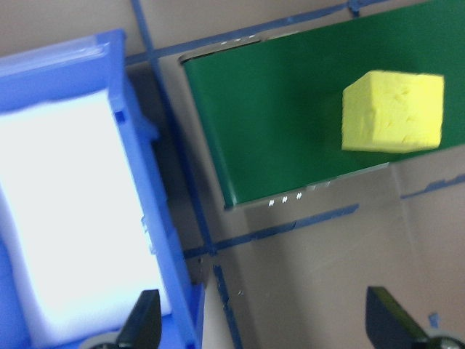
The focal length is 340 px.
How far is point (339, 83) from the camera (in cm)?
31.8
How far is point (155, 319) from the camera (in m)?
0.132
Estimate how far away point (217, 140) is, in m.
0.315
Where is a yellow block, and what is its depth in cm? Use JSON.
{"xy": [392, 110], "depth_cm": 27.4}
